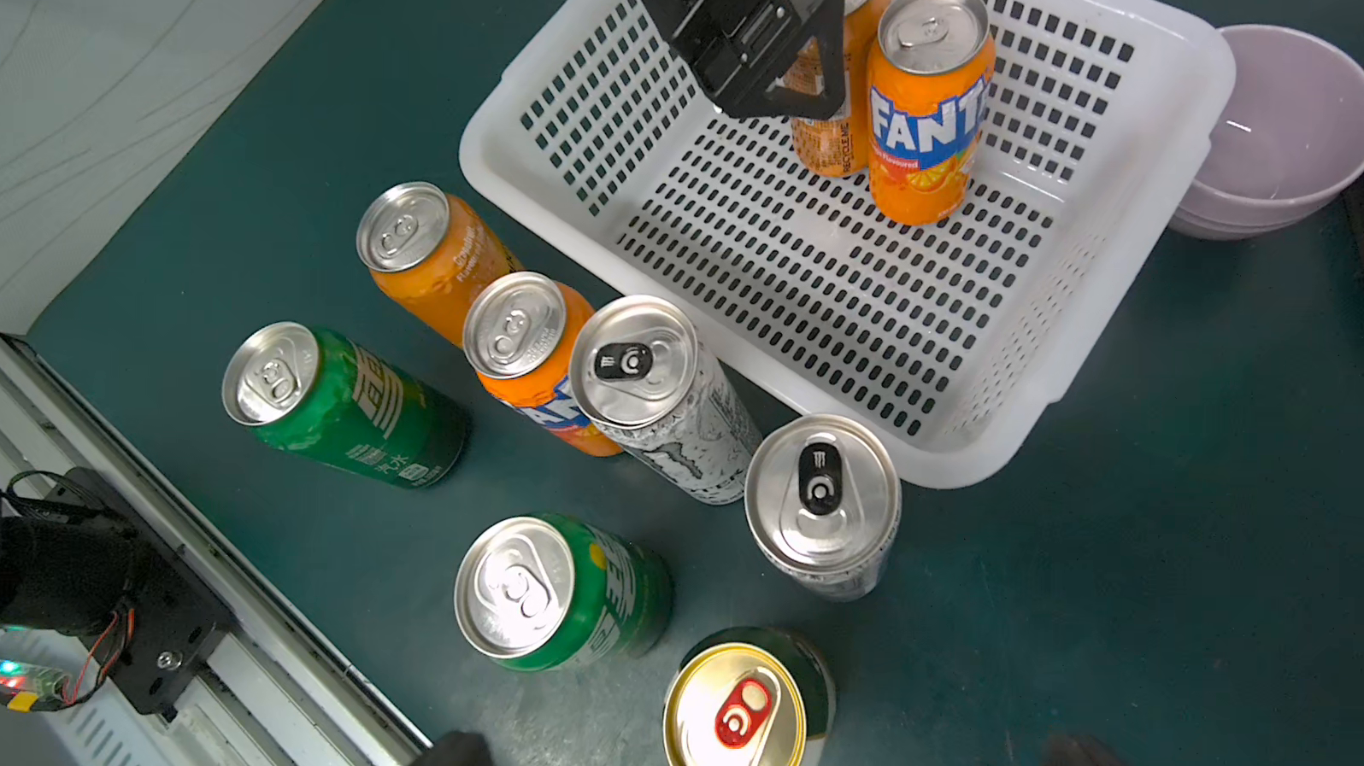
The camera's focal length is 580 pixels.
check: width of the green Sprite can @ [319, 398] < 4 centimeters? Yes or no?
No
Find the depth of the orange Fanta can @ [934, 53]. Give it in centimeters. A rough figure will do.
29 centimeters
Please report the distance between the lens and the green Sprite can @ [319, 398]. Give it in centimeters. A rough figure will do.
30 centimeters
